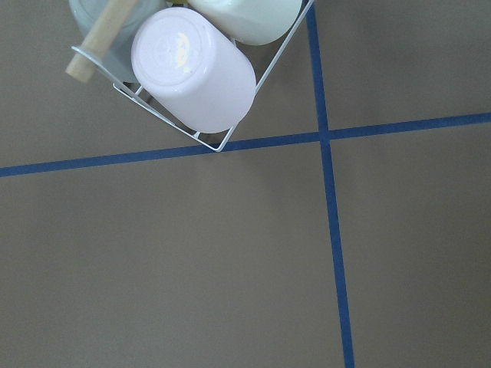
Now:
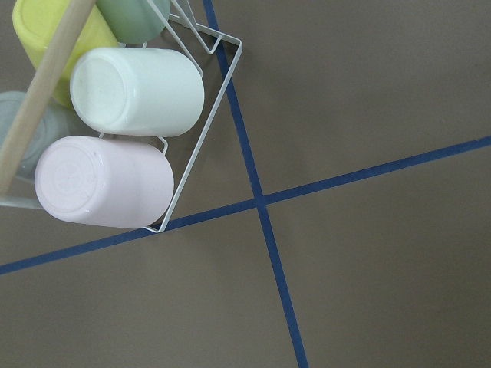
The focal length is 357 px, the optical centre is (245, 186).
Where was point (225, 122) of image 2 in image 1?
[301, 48]
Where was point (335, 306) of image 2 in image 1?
[384, 250]
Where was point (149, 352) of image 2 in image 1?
[190, 268]
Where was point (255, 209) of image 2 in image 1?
[318, 143]
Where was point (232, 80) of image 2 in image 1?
[313, 6]
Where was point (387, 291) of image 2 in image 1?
[439, 244]
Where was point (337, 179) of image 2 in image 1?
[408, 124]
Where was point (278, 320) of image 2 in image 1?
[324, 256]
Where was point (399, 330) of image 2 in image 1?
[444, 282]
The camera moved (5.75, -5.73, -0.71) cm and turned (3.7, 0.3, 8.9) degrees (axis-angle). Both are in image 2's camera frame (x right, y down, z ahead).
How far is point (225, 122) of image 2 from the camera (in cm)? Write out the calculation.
Same point in image 1: (301, 48)
Lens distortion: small
Without the rotation = (301, 48) rotated by (-3.7, -0.3, -8.9) degrees = (278, 67)
Disparity in y = 67 - 122 = -55 px
Pixels from centre = 67 - 186 = -119 px
Depth = (focal length · move down - pixels from centre · move ahead) / disparity = (357 · (-5.73) - (-119) · (-0.71)) / (-55) = (-2045.61 - 84.49) / (-55) = -2130.1 / (-55) = 38.7 cm
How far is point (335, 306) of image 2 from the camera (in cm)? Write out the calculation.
Same point in image 1: (384, 250)
Lens distortion: small
Without the rotation = (384, 250) rotated by (-3.7, -0.3, -8.9) degrees = (394, 251)
Disparity in x = 394 - 335 = 59 px
Pixels from centre = 394 - 245 = 149 px
Depth = (focal length · move right - pixels from centre · move ahead) / disparity = (357 · 5.75 - 149 · (-0.71)) / 59 = (2052.75 - (-105.79)) / 59 = 2158.54 / 59 = 36.6 cm
